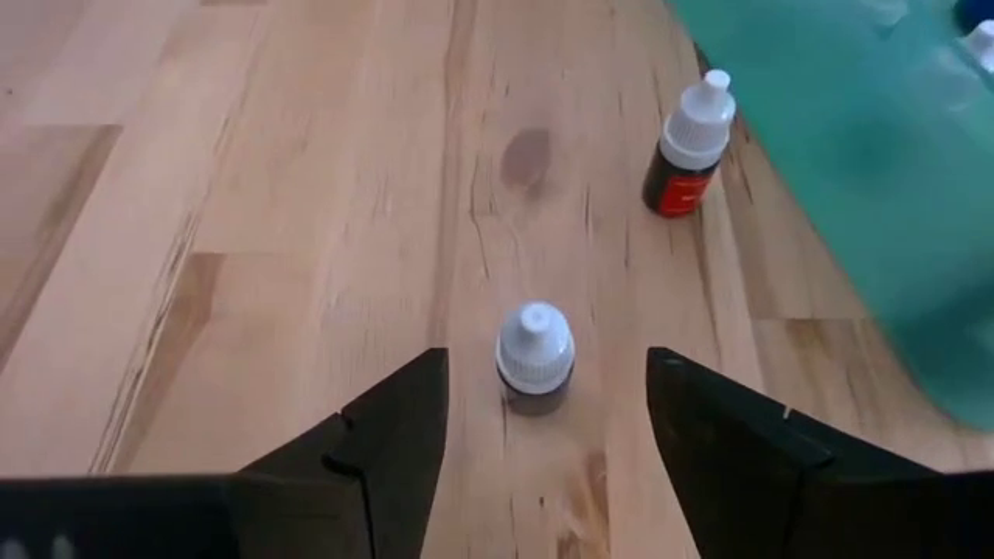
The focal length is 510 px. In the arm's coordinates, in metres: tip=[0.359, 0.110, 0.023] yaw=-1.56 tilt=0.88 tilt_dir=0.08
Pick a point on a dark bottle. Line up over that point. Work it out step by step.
Dark bottle: pixel (535, 356)
Where the gripper would land: (555, 368)
Error right in the picture ~ -0.004 m
Error up in the picture ~ 0.000 m
Picture right, in the arm's axes = (cos(yaw), sin(yaw)) = (cos(-1.56), sin(-1.56)) = (0.011, -1.000)
Picture up, in the arm's axes = (-sin(yaw), cos(yaw)) = (1.000, 0.011)
Move = error right * picture right + error up * picture up = -0.004 * (0.011, -1.000) + 0.000 * (1.000, 0.011) = (0.000, 0.004) m
Target = tip + move = (0.359, 0.110) + (0.000, 0.004) = (0.359, 0.114) m
Distance to move = sqrt(0.000**2 + 0.004**2) = 0.004 m
Lined up to begin with (within 0.02 m)? 0.004 < 0.02, so yes
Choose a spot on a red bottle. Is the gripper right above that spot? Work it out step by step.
Red bottle: pixel (685, 151)
Where the gripper would land: (555, 368)
Error right in the picture ~ 0.039 m
Error up in the picture ~ 0.063 m
Picture right, in the arm's axes = (cos(yaw), sin(yaw)) = (cos(-1.56), sin(-1.56)) = (0.011, -1.000)
Picture up, in the arm's axes = (-sin(yaw), cos(yaw)) = (1.000, 0.011)
Move = error right * picture right + error up * picture up = 0.039 * (0.011, -1.000) + 0.063 * (1.000, 0.011) = (0.063, -0.038) m
Target = tip + move = (0.359, 0.110) + (0.063, -0.038) = (0.422, 0.072) m
Distance to move = sqrt(0.063**2 + (-0.038)**2) = 0.074 m
Lined up (within 0.02 m)? 0.074 >= 0.02, so no
